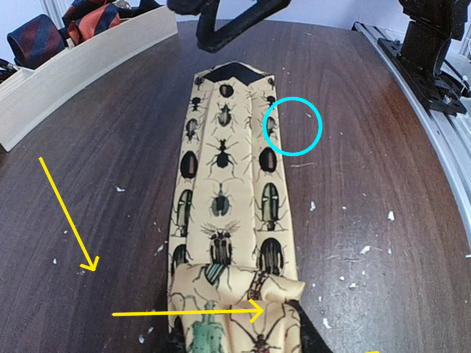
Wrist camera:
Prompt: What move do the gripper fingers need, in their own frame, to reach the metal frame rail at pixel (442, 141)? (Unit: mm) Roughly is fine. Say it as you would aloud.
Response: Right one hundred eighty-nine millimetres, up forty-nine millimetres and forward one hundred twenty millimetres

